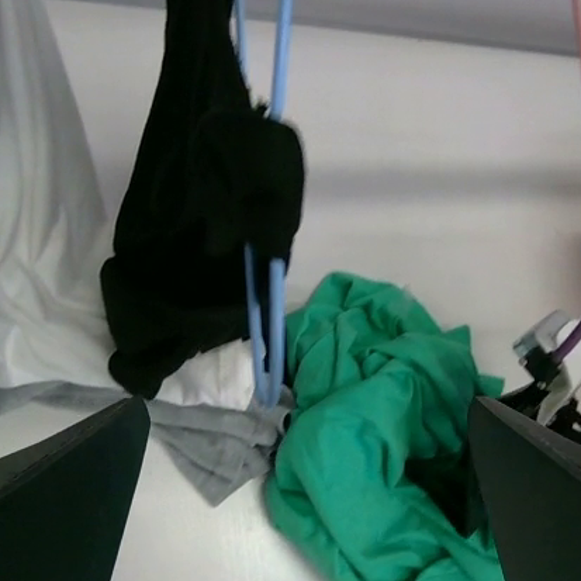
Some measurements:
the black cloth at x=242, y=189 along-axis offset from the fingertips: 2.0 in.
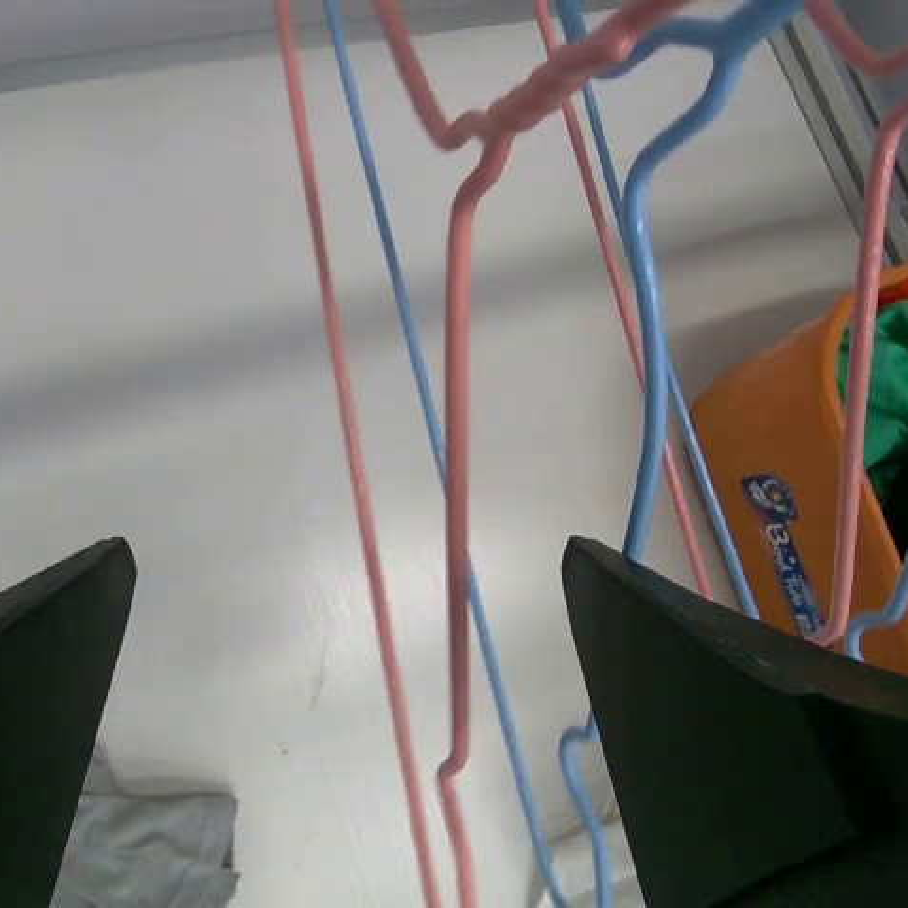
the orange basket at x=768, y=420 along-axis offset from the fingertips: 9.5 in.
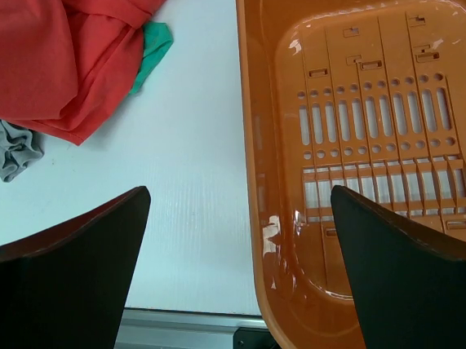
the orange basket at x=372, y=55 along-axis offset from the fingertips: 10.3 in.
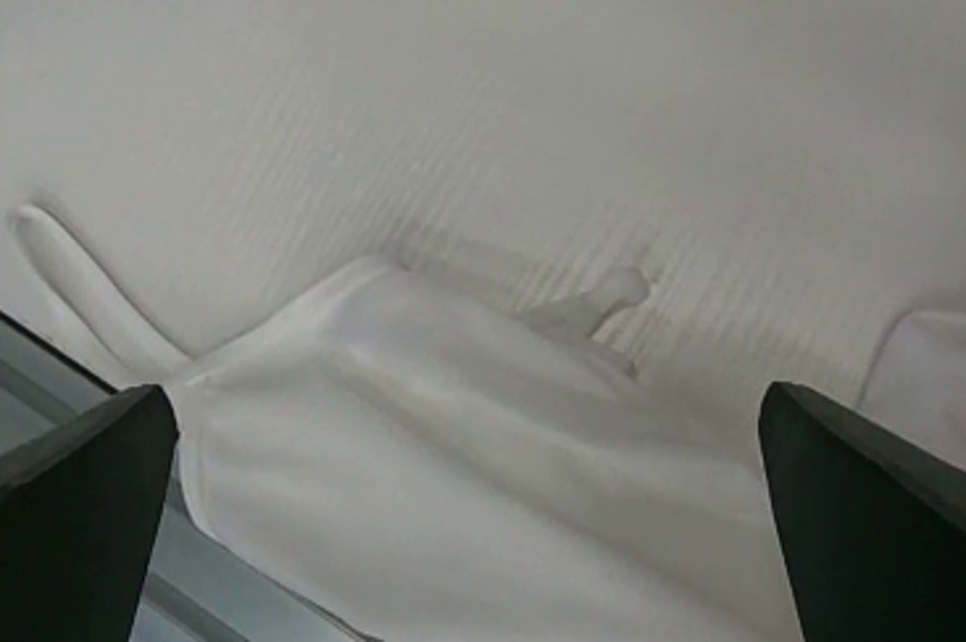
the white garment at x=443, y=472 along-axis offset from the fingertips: 2.8 in.
